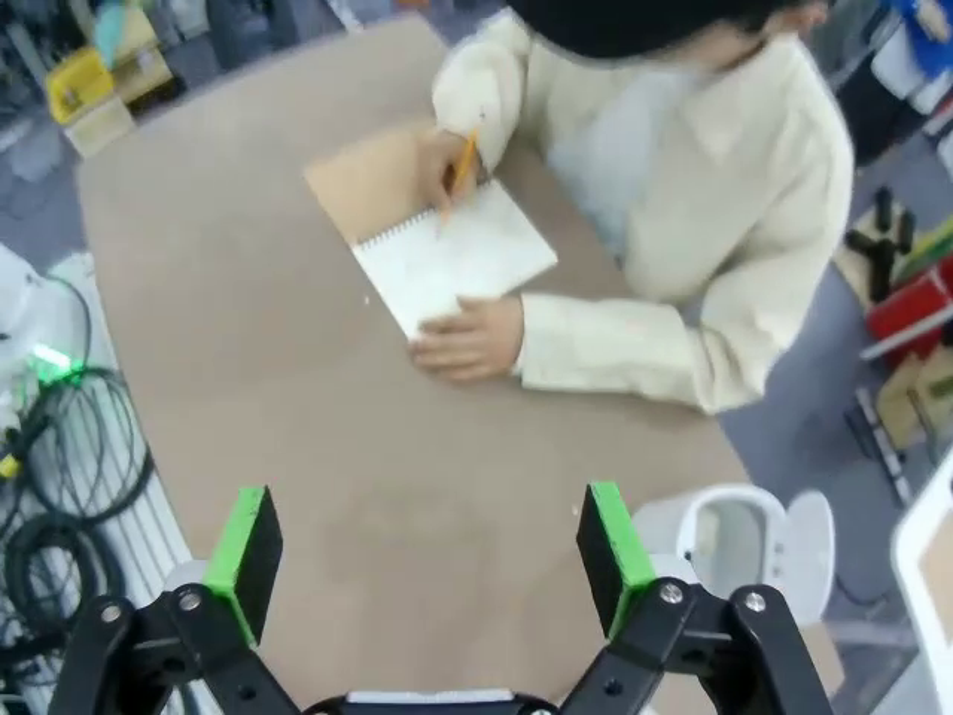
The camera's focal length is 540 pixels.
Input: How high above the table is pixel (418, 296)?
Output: Around 0.0 cm
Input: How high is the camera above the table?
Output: Around 56.8 cm
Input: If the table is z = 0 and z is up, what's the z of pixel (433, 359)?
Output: Around 1.8 cm
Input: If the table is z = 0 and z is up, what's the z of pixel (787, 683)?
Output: Around 49.3 cm
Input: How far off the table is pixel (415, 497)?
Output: Around 0.0 cm
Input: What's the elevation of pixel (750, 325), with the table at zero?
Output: Around 10.3 cm
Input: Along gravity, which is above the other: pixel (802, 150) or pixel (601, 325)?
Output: Pixel (802, 150)
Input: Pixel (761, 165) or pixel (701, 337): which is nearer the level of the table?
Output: Pixel (701, 337)
